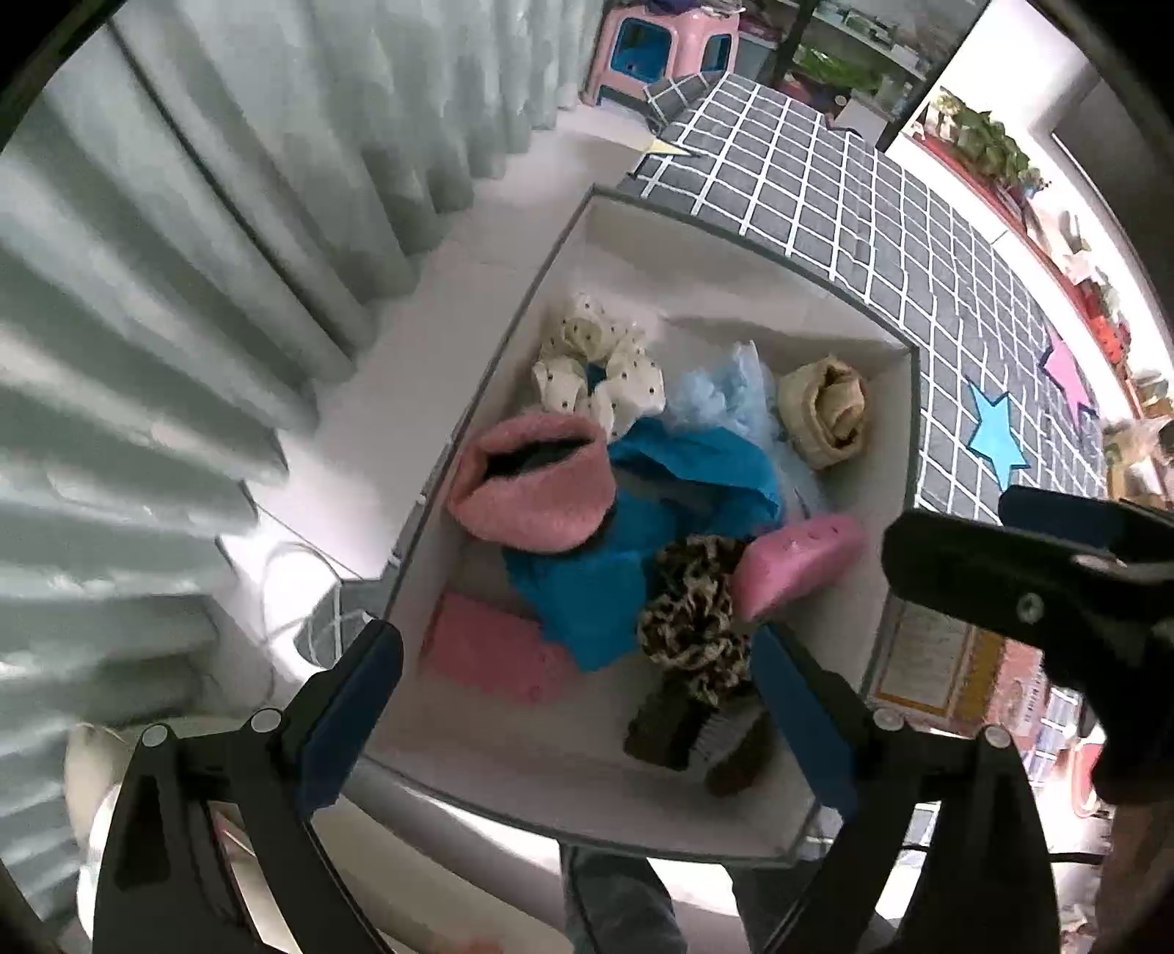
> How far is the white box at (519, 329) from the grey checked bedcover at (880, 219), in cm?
My estimate is 43.8 cm.
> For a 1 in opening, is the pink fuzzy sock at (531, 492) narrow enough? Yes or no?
no
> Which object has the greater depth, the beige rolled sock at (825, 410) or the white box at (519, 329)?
The beige rolled sock is deeper.
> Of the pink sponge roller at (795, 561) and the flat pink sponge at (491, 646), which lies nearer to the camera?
Looks like the pink sponge roller.
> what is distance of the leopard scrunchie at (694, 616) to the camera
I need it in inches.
It's 7.1 in away.
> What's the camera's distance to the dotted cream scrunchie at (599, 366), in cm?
The dotted cream scrunchie at (599, 366) sits about 20.8 cm away.
